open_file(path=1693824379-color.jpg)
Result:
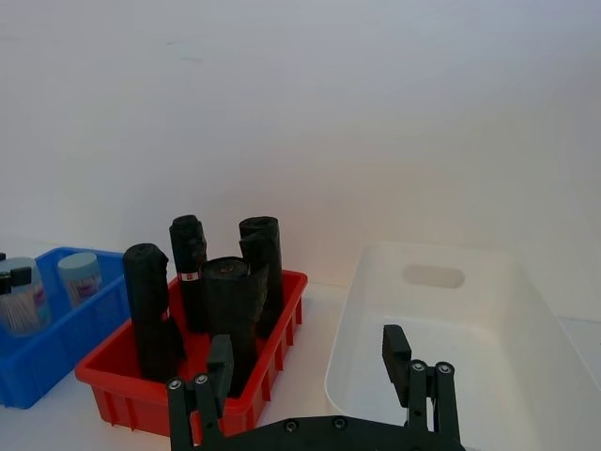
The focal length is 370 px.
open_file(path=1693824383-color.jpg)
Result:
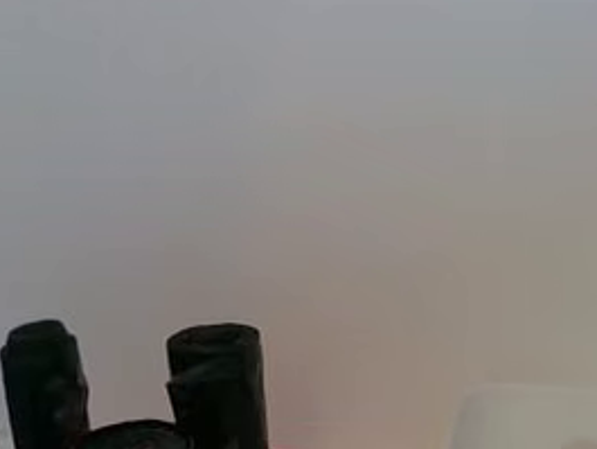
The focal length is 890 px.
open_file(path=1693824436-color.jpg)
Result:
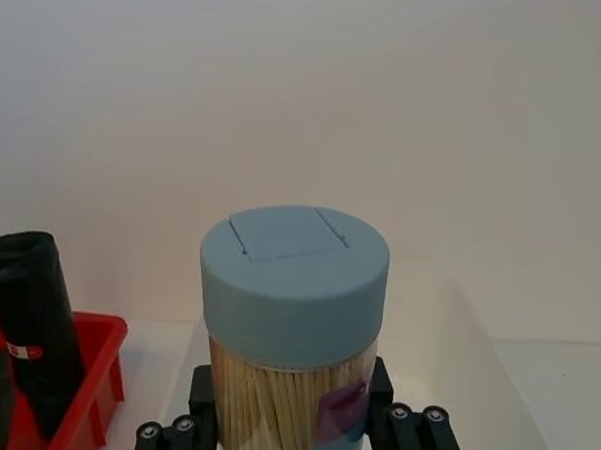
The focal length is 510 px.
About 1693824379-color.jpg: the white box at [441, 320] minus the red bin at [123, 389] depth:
18 cm
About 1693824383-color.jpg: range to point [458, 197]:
54 cm
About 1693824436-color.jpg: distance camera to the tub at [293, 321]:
11 cm
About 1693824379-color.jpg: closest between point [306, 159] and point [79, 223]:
point [306, 159]
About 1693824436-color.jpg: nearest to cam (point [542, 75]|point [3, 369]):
point [3, 369]
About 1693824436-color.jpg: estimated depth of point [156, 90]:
43 cm
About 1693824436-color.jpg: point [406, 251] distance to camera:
48 cm
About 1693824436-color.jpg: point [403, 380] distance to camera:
44 cm
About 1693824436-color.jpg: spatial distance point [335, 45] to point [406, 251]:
20 cm
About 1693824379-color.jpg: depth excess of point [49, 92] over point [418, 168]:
13 cm
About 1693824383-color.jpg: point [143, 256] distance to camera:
61 cm
